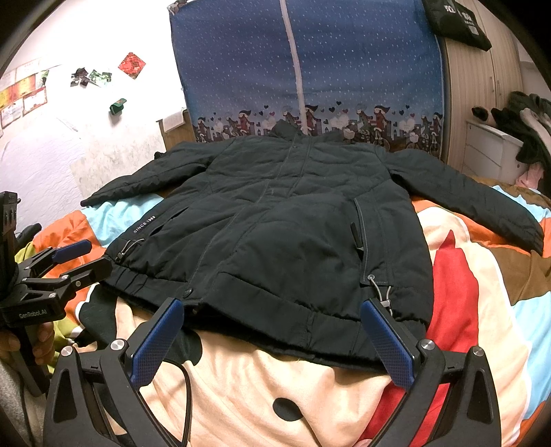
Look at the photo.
Operator: Which one is closer to the lens, the surface at (340, 243) or the surface at (249, 169), in this image?
Robot: surface at (340, 243)
Operator: please estimate depth for the surface at (323, 165)
Report lengths in centimeters. Just the number.
Robot: 47
Operator: Please give distance of the surface at (126, 126) from the surface at (249, 169). Report lengths in centimeters. Just the number.
Robot: 217
Operator: ok so the surface at (266, 72) and the surface at (304, 304), which one is further away from the camera in this shot
Robot: surface at (266, 72)
Operator: I'd like the distance from the camera to the surface at (345, 134). Report lengths in centimeters. Just the number.
Robot: 94
